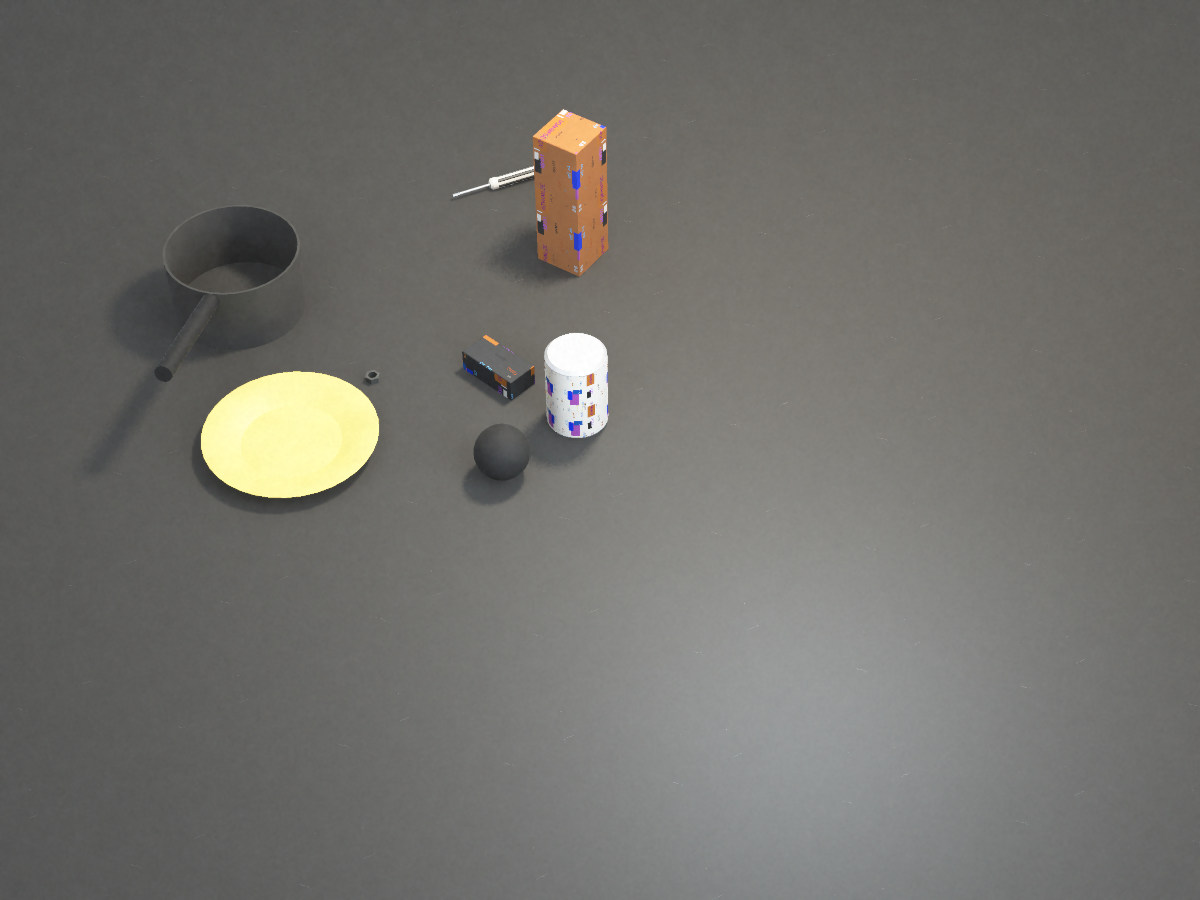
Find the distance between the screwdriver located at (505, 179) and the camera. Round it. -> around 3.2 m
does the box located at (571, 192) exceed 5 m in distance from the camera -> no
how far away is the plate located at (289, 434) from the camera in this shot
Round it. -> around 2.8 m
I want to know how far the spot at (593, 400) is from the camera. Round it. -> around 2.8 m
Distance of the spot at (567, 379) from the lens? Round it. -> around 2.8 m
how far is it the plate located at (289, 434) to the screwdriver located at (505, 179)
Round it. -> around 0.5 m
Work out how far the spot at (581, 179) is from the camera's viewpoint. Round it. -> around 2.9 m
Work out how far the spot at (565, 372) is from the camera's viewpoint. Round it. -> around 2.8 m
